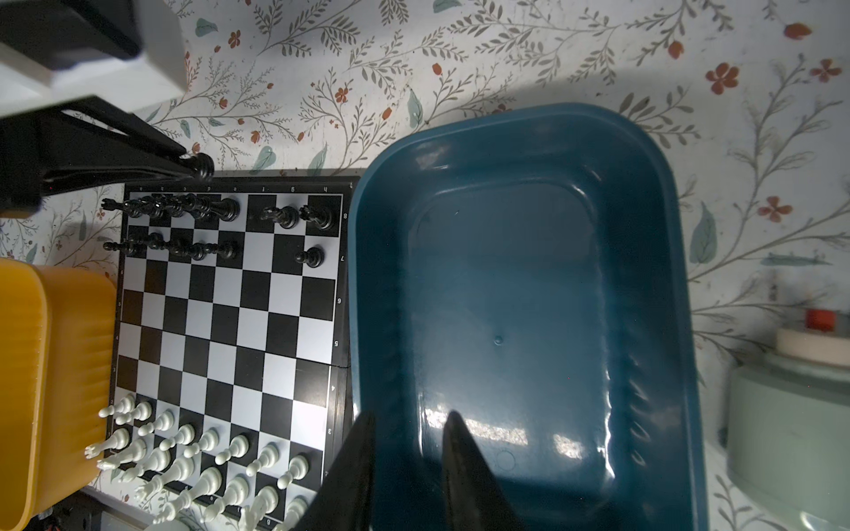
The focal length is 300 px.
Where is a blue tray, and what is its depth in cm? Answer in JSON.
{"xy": [520, 317], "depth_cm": 20.7}
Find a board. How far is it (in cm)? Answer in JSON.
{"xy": [231, 332], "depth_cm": 26.7}
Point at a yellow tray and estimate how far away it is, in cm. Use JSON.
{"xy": [57, 303], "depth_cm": 28.0}
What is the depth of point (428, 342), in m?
0.226
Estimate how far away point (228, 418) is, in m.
0.266
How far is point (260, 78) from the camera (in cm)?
28.8
